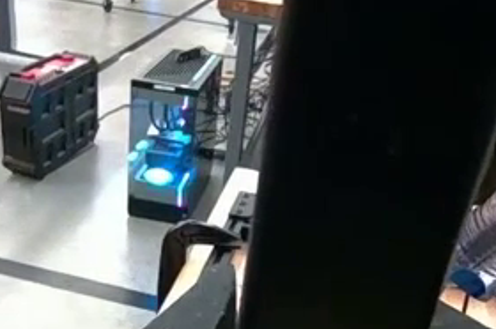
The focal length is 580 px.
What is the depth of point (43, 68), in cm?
213.0
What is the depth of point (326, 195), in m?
0.07
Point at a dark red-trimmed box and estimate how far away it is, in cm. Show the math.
Position in the image: (48, 110)
Edge pixels: (47, 57), (47, 172)
Apparent span = 172 - 57 = 115 px
Real span: about 43.7 cm
Depth = focal length * real span / apparent span = 580 * 43.7 / 115 = 220.4 cm
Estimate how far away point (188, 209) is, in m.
2.07
